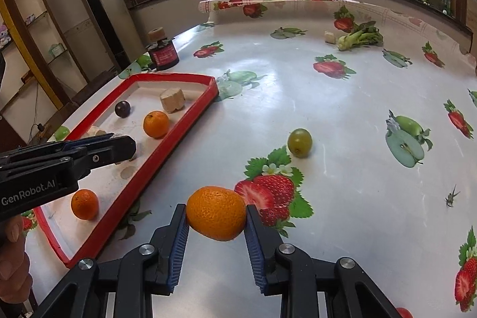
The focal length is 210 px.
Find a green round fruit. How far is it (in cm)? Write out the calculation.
Location: (299, 142)
Edge pixels: (295, 157), (304, 128)
Span in pixels = sqrt((304 - 295)^2 + (157 - 128)^2) = 30 px
Physical span ≈ 2.9 cm
Distance = focal length * physical span / span in pixels = 210 * 2.9 / 30 = 20.3 cm
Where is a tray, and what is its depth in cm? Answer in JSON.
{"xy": [172, 134], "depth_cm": 22.9}
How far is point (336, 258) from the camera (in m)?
0.13
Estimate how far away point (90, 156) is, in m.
0.12
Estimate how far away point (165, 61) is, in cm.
40.5
